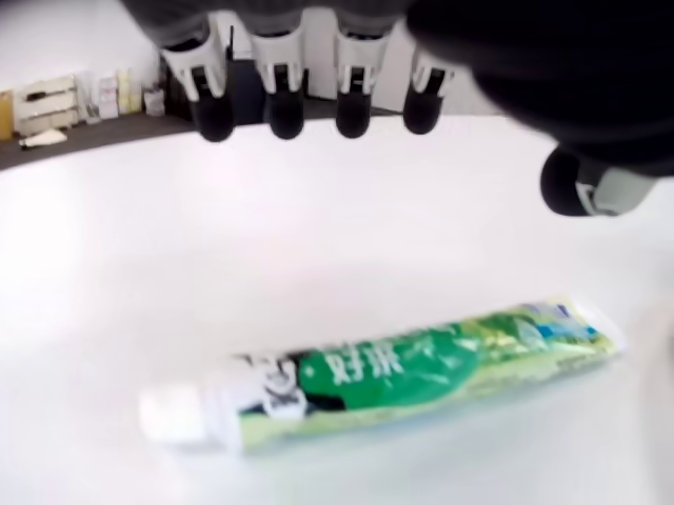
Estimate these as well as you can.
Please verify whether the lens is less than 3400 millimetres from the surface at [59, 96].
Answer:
no
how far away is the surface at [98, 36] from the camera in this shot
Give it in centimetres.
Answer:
468.8
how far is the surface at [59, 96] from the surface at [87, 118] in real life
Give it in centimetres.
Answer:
60.2
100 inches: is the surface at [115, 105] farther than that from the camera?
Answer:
yes
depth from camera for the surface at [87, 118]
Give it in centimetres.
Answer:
511.9
